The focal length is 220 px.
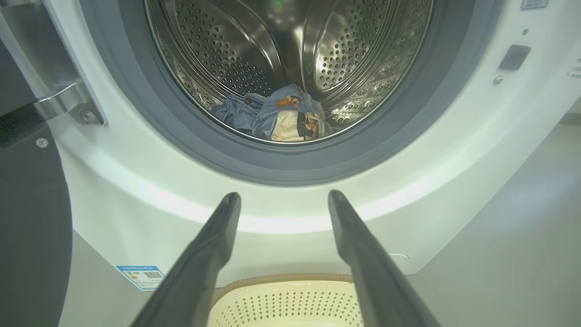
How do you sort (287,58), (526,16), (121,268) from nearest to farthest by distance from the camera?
(526,16)
(121,268)
(287,58)

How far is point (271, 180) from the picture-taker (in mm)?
272

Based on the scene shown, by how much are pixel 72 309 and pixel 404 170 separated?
0.650 meters

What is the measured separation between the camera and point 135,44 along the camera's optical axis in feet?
0.586

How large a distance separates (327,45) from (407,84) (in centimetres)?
29.7

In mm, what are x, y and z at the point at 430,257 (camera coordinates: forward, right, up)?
(421, 274, -193)

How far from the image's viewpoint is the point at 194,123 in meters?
0.247

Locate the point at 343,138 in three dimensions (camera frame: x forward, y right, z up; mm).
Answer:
(295, 71, 27)

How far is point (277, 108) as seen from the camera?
393 millimetres

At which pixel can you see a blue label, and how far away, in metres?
(145, 276), 0.382 metres

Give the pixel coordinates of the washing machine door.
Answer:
(27, 204)

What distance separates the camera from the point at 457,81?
19.7 centimetres

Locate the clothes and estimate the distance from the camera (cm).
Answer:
[285,119], 36.1 cm

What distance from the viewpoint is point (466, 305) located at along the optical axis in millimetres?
432

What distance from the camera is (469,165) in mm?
252

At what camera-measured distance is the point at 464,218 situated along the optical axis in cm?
33.1

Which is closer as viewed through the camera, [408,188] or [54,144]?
[54,144]

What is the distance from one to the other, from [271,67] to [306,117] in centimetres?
19.9

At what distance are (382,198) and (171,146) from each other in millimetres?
267

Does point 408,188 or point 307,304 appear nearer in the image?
point 408,188
